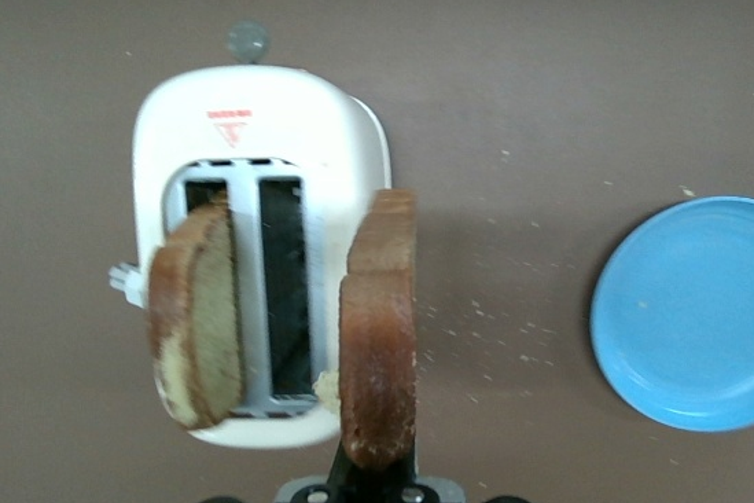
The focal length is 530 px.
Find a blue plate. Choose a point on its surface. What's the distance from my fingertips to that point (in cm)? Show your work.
Where the fingertips would meet: at (377, 454), depth ~ 16.4 cm
Blue plate: at (717, 314), depth ~ 44.7 cm
Forward = object depth - fingertip depth = 44.7 - 16.4 = 28.3 cm
Right of the fingertips ~ 26.9 cm
Down from the fingertips ~ -1.1 cm
Distance = sqrt(forward**2 + right**2 + down**2) = sqrt(28.3**2 + 26.9**2 + (-1.1)**2) = 39.1 cm
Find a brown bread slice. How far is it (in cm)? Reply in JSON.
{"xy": [379, 329], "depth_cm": 13.7}
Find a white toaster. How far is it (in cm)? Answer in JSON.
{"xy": [257, 138], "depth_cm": 28.2}
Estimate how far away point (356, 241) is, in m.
0.166
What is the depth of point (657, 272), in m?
0.442
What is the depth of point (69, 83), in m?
0.437
